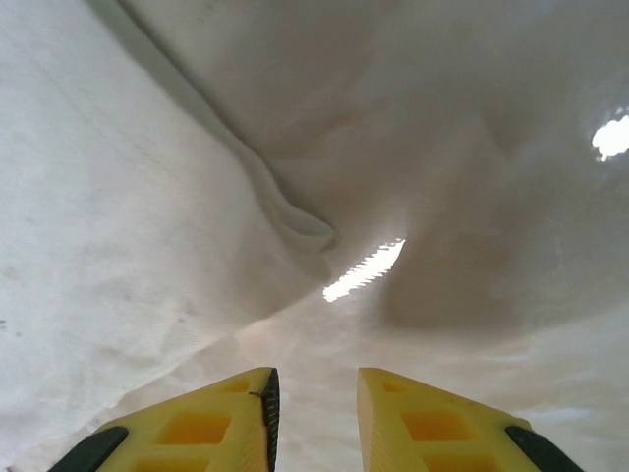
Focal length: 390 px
depth order the point at [60, 152] vs the point at [268, 64] - farther ... The point at [60, 152].
depth order the point at [394, 73] vs the point at [336, 248] - farther ... The point at [336, 248].
depth order the point at [428, 173] vs the cream shirt at [148, 197] - farther ... The cream shirt at [148, 197].
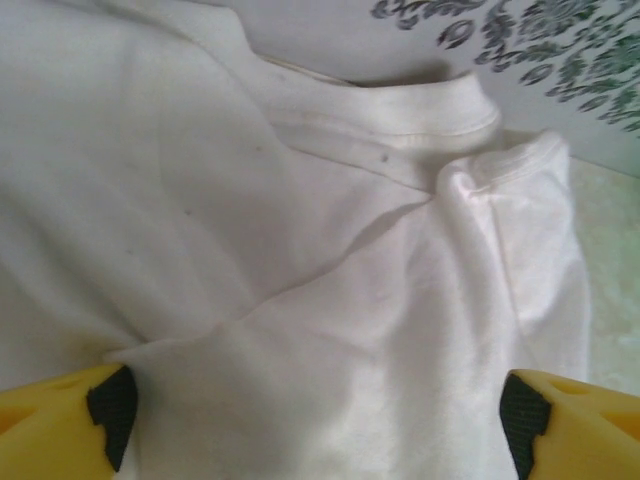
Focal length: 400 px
depth order the rumpled cream t-shirt at [300, 200] vs the point at [559, 427] - farther ... The rumpled cream t-shirt at [300, 200].
depth order the point at [519, 296] vs the point at [630, 193] - farther ... The point at [630, 193].
depth order the point at [636, 369] vs the point at [454, 86] - farther ... The point at [636, 369].
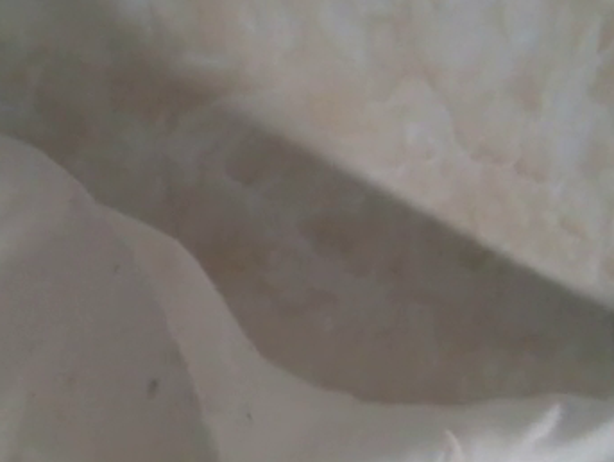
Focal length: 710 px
depth order the cream t-shirt at [45, 369] vs the point at [149, 104] - farther ... The point at [149, 104].
depth order the point at [443, 58] vs the point at [181, 88] - farther ... The point at [443, 58].
depth order the point at [93, 67] vs the point at [568, 94] - farther ... The point at [568, 94].
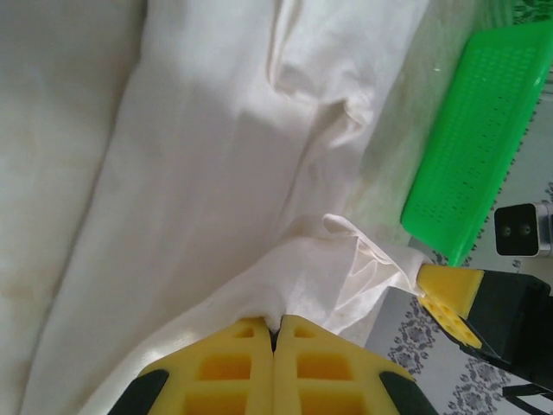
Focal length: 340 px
depth order the basket at [475, 130] vs the point at [263, 326] - farther ... The basket at [475, 130].
depth order the point at [92, 123] vs the white cloth at [216, 173] - farther ... The white cloth at [216, 173].
depth order the point at [456, 394] vs the point at [240, 156] - farther ... The point at [456, 394].
